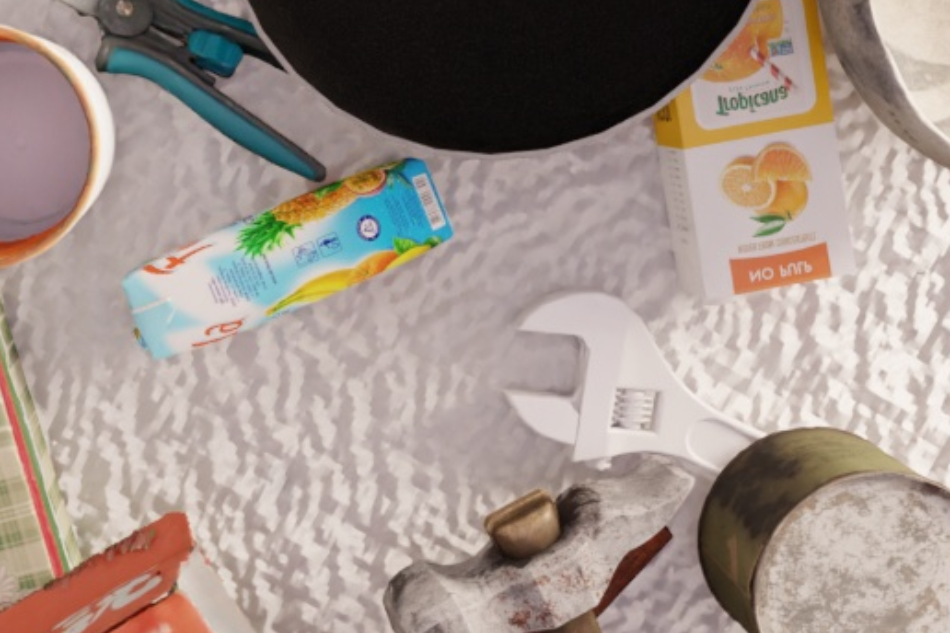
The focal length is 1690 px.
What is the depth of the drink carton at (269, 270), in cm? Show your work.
Endpoints: (133, 320), (440, 193)
True span ~ 12.7 cm
Span in pixels = sqrt((440 - 133)**2 + (320 - 193)**2) = 332 px
Depth = focal length * true span / span in pixels = 1690 * 12.7 / 332 = 64.6 cm
